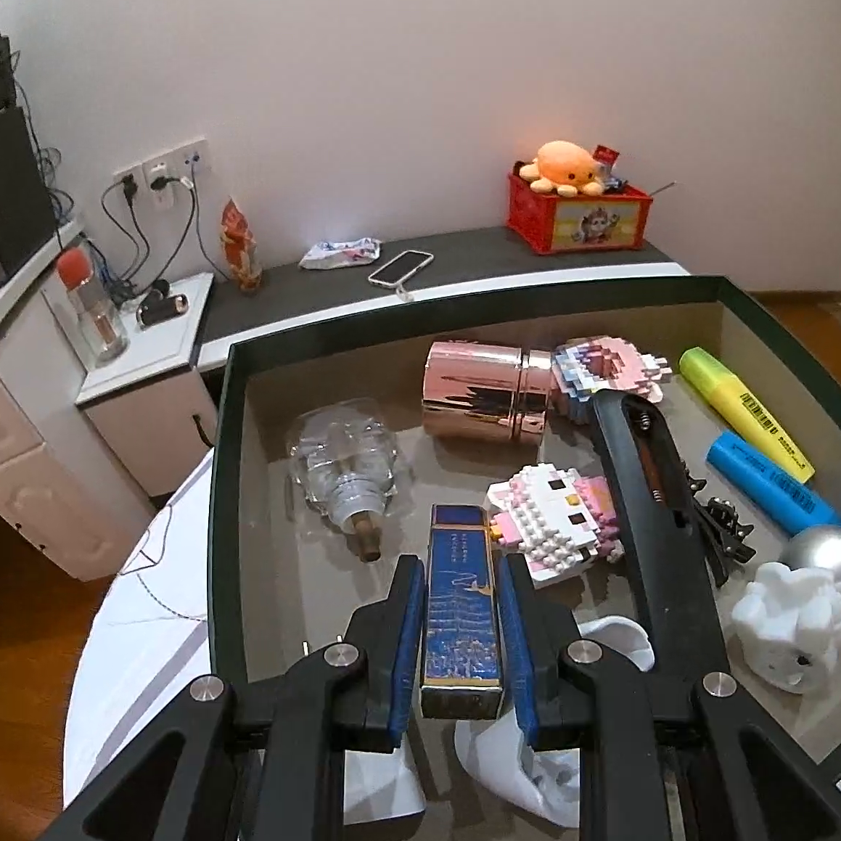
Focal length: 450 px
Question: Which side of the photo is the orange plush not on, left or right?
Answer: left

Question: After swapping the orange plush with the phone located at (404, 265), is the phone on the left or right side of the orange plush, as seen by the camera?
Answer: right

